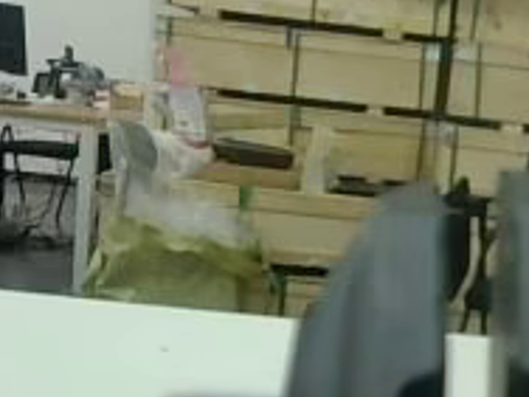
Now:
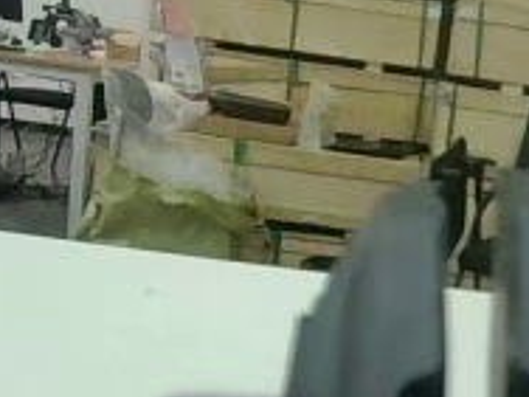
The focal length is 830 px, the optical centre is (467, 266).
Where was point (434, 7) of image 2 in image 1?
[433, 49]
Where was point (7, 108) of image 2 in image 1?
[11, 160]
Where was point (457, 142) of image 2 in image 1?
[459, 181]
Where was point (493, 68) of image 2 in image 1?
[493, 108]
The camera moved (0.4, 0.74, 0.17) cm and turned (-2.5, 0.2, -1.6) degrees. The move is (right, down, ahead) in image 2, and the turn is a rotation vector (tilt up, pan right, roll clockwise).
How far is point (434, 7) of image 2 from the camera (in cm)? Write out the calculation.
In image 1: (433, 49)
Lens distortion: small
Without the rotation = (433, 49) rotated by (2.5, -0.2, 1.6) degrees = (436, 9)
Shift in x = 436 − 434 = 2 px, too small to triangulate
Depth ≈ 270.6 cm
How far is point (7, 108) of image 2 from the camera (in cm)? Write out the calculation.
In image 1: (11, 160)
Lens distortion: small
Without the rotation = (11, 160) rotated by (2.5, -0.2, 1.6) degrees = (8, 110)
Shift in y = 110 − 108 = 2 px, too small to triangulate
Depth ≈ 403.8 cm
